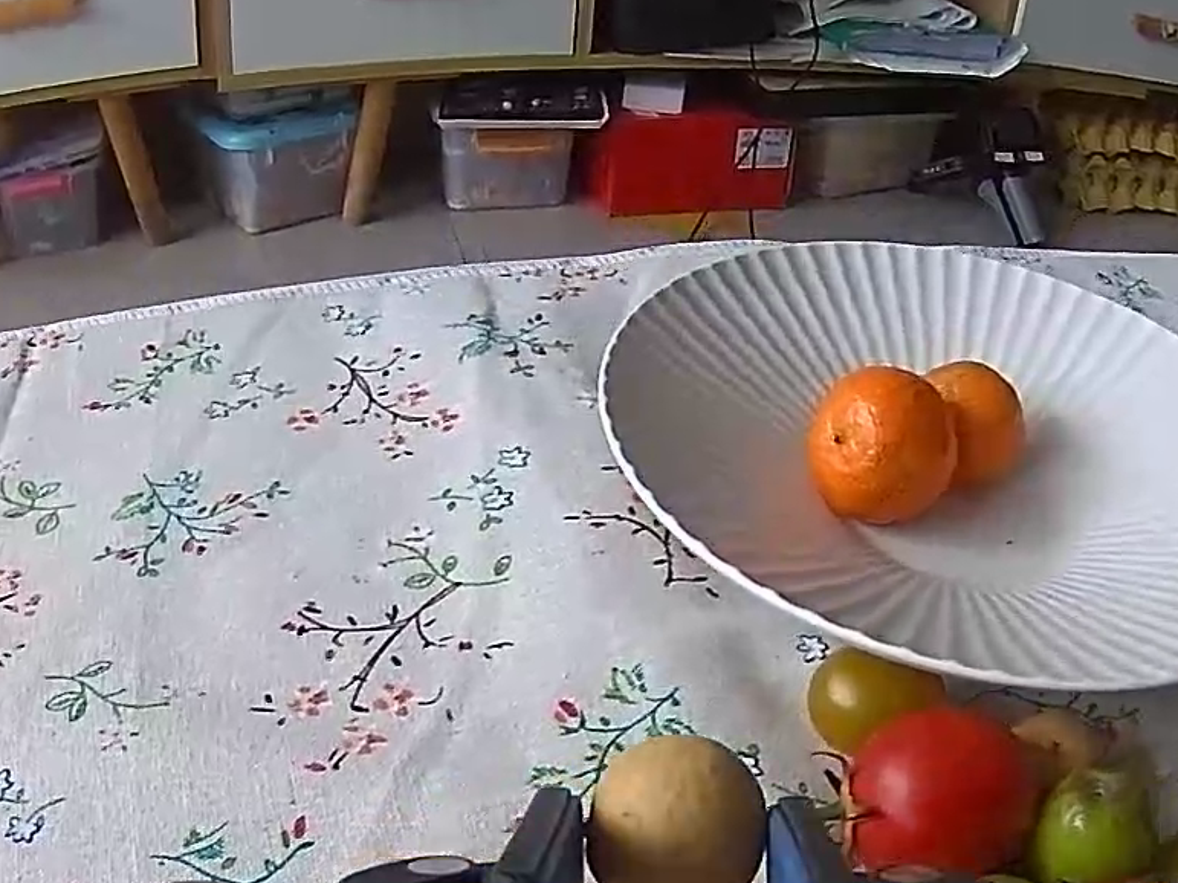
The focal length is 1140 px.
Prompt: Between the large orange at (879, 433) and the white ribbed plate at (1160, 536), how far is it? A rough figure will do.
Response: 0.09 metres.

Prompt: How wide is the large orange at (879, 433) where the fingers would close on it? A rough figure will do.
Response: 0.04 metres.

Prompt: I'd like the distance from the camera to the red tomato at (938, 784). A rough figure will do.
Response: 0.22 metres.

Prompt: What's the z-distance of the large orange at (879, 433) from the camera? A rough figure will do.
Response: 0.30 metres.

